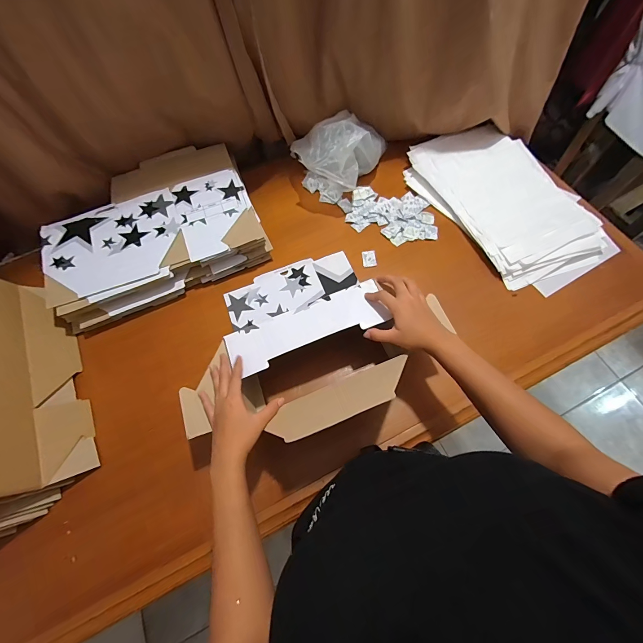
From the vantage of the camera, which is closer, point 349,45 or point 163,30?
point 163,30

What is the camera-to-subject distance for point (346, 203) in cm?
77.7

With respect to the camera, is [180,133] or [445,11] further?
[180,133]

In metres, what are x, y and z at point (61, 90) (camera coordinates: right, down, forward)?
(-0.460, -0.410, 0.558)

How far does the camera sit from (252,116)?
2.361 feet

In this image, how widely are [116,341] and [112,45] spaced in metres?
0.520

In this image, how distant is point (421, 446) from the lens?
0.464 metres

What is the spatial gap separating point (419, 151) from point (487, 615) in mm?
874

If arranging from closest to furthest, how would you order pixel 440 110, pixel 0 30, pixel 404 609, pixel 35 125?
1. pixel 404 609
2. pixel 0 30
3. pixel 35 125
4. pixel 440 110

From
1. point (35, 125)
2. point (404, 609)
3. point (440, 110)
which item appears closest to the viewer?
point (404, 609)

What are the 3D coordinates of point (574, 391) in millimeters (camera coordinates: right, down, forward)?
(1104, 304, 1374)

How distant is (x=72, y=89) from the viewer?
0.564 m

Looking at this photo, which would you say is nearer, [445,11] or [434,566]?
[434,566]

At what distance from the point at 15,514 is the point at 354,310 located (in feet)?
2.073

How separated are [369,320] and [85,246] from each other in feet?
1.970

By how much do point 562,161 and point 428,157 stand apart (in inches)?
29.00

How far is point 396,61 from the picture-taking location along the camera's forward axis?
0.637m

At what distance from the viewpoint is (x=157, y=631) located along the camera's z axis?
110.1 centimetres

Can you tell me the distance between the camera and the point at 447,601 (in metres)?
0.376

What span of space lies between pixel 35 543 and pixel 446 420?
2.377 feet

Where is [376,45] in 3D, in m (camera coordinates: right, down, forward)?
(0.108, -0.540, 0.617)

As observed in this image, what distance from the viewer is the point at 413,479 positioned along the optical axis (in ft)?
1.427

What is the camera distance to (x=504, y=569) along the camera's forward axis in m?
0.374
